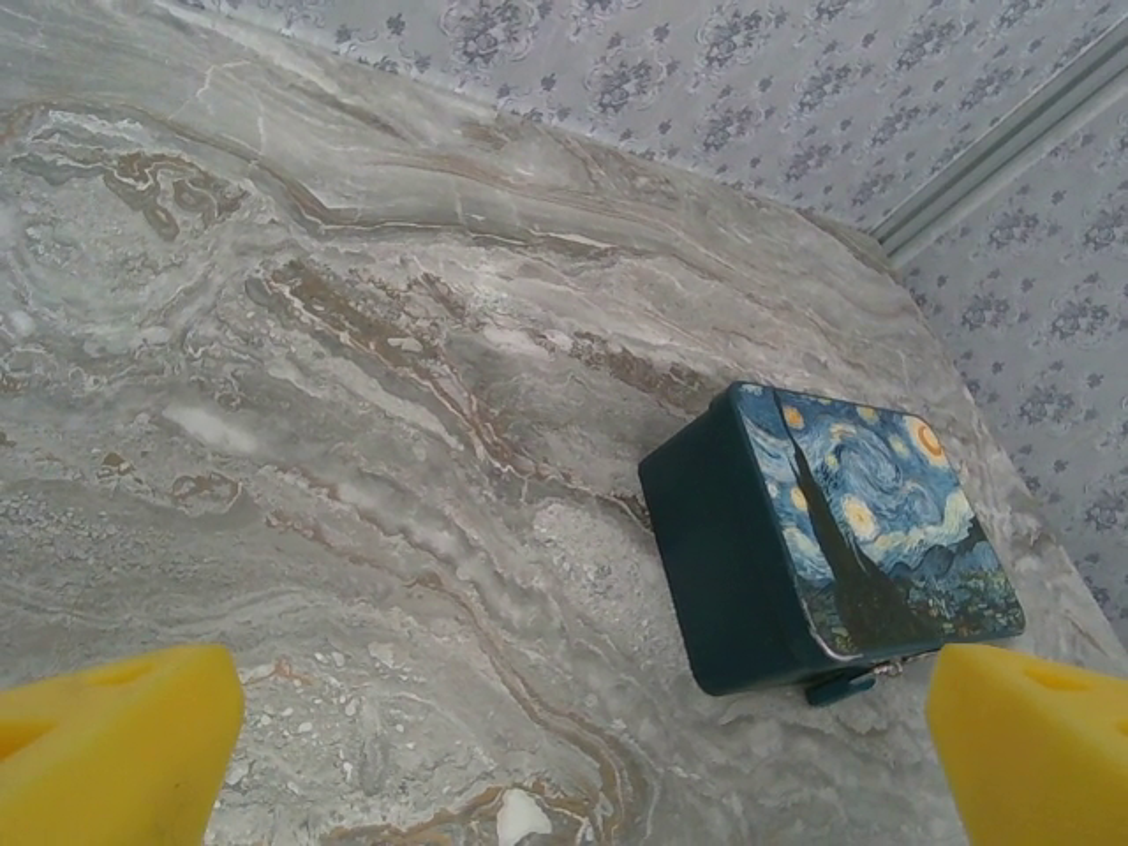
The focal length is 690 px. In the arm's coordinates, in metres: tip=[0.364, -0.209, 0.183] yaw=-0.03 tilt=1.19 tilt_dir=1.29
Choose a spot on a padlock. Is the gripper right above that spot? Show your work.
Padlock: at (846, 682)
Where the gripper would land: (284, 836)
Error right in the image ≈ 0.240 m
Error up in the image ≈ 0.080 m
Image right, in the arm's axes = (cos(yaw), sin(yaw)) = (cos(-0.03), sin(-0.03)) = (1.000, -0.030)
Image up, in the arm's axes = (-sin(yaw), cos(yaw)) = (0.030, 1.000)
Move = error right · image right + error up · image up = 0.240 · (1.000, -0.030) + 0.080 · (0.030, 1.000) = (0.242, 0.073) m
New position = tip + move = (0.364, -0.209) + (0.242, 0.073) = (0.606, -0.136) m
Length of the move = √(0.242² + 0.073²) = 0.253 m
Lined up (within 0.02 m)? 0.253 ≥ 0.02, so no
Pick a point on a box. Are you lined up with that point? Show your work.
Box: at (829, 529)
Where the gripper would land: (284, 836)
Error right in the image ≈ 0.182 m
Error up in the image ≈ 0.123 m
Image right, in the arm's axes = (cos(yaw), sin(yaw)) = (cos(-0.03), sin(-0.03)) = (1.000, -0.030)
Image up, in the arm's axes = (-sin(yaw), cos(yaw)) = (0.030, 1.000)
Move = error right · image right + error up · image up = 0.182 · (1.000, -0.030) + 0.123 · (0.030, 1.000) = (0.186, 0.118) m
New position = tip + move = (0.364, -0.209) + (0.186, 0.118) = (0.550, -0.091) m
Length of the move = √(0.186² + 0.118²) = 0.220 m
Lined up (within 0.02 m)? 0.220 ≥ 0.02, so no
